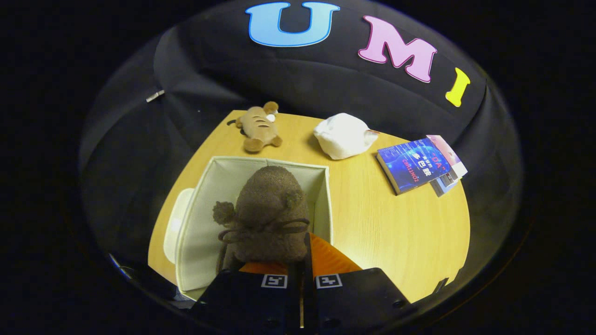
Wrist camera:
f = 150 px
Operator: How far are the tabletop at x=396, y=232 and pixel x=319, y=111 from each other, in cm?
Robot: 60.7 centimeters.
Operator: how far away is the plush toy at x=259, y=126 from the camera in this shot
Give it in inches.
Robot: 17.5 inches.
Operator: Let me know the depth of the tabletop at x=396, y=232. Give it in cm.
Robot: 32.8 centimeters.
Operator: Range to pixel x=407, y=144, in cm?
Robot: 45.0 centimeters.
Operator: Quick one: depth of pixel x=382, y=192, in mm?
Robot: 403 millimeters.
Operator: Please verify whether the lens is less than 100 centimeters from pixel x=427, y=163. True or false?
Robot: True.
